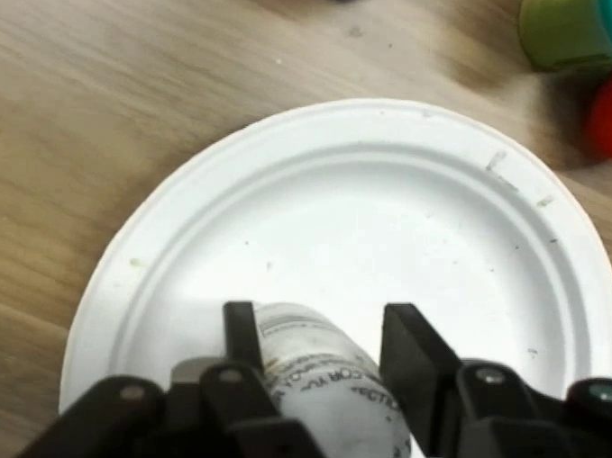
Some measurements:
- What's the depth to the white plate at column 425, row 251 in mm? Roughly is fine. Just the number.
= 268
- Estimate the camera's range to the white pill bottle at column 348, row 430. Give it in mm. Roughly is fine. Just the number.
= 159
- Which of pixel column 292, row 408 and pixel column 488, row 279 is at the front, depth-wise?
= pixel column 292, row 408
